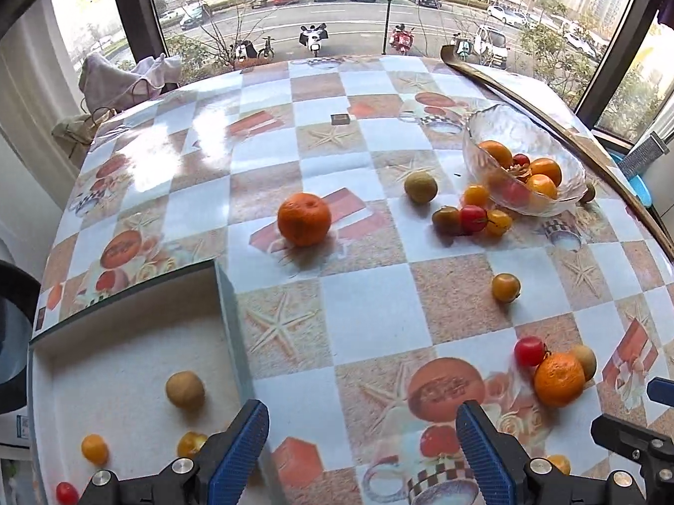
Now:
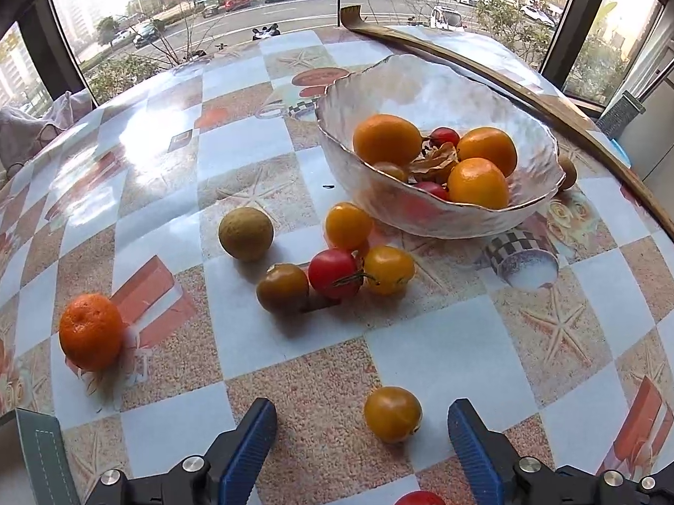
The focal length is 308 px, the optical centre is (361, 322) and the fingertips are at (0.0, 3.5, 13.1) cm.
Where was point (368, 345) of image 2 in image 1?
[487, 257]
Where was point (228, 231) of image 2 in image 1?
[415, 183]
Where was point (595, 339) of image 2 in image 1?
[602, 285]
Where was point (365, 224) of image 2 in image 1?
[486, 197]
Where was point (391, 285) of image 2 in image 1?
[502, 228]
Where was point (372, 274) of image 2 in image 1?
[493, 220]
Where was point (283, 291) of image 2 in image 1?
[451, 219]
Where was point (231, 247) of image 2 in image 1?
[412, 193]
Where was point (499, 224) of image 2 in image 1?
[554, 208]
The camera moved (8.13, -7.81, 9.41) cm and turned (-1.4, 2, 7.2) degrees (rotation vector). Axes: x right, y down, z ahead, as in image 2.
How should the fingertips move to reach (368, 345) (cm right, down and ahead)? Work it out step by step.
Same point in image 1: (487, 257)
Lens distortion: too large to triangulate
Depth ≈ 13.3 cm
Right of the camera = (x - centre x) · depth / focal length = (368 - 361) · 13.3 / 308 = 0.3 cm
Down from the camera = (y - centre y) · depth / focal length = (345 - 322) · 13.3 / 308 = 1.0 cm
From the fingertips = (right, down, depth) - fingertips = (0.3, 1.0, 13.3) - (0.0, 3.5, 13.1) = (0.3, -2.5, 0.2) cm
Between the fingers? no
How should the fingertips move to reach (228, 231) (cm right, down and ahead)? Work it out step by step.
Same point in image 1: (415, 183)
Lens distortion: too large to triangulate
Depth ≈ 12.6 cm
Right of the camera ≈ -6.0 cm
Down from the camera ≈ -4.1 cm
From the fingertips = (right, down, depth) - fingertips = (-6.0, -4.1, 12.6) - (0.0, 3.5, 13.1) = (-6.0, -7.6, -0.5) cm
Between the fingers? no
